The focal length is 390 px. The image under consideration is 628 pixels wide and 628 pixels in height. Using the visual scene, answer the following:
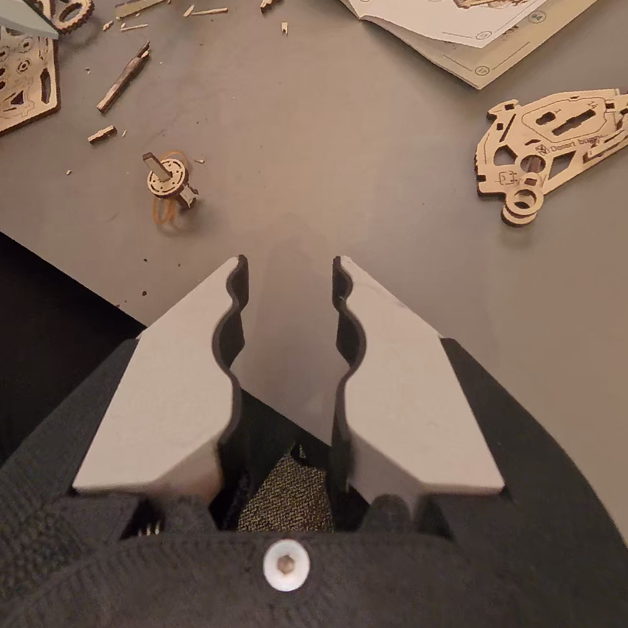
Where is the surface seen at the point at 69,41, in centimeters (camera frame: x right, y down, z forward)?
(-18.1, -20.1, 26.6)

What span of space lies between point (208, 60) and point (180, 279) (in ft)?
0.480

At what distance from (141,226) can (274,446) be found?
138mm

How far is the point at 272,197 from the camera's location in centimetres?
19.9

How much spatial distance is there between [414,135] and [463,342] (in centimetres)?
10.5

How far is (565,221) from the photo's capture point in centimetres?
16.7

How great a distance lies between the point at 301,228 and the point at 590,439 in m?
0.143

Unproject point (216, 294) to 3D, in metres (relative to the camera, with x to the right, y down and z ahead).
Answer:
(-0.028, -0.006, 0.107)

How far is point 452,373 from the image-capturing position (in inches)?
3.42

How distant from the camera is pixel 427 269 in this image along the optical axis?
17.4 centimetres

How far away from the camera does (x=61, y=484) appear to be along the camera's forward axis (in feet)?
0.200

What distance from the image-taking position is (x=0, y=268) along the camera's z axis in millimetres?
237

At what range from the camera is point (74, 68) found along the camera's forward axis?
0.843 ft

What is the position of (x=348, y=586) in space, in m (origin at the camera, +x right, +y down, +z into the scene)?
(0.004, 0.033, 0.049)

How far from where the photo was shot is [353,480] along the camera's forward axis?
0.077 m

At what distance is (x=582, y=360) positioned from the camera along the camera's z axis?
153 mm
